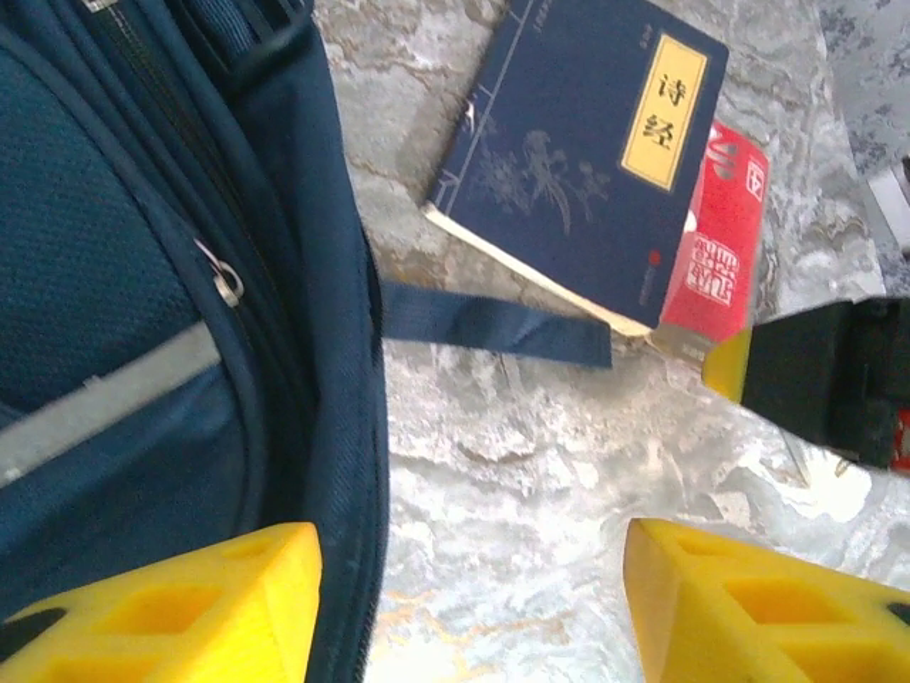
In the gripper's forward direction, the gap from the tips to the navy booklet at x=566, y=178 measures twenty-two centimetres.
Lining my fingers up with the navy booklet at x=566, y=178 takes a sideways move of five centimetres right.
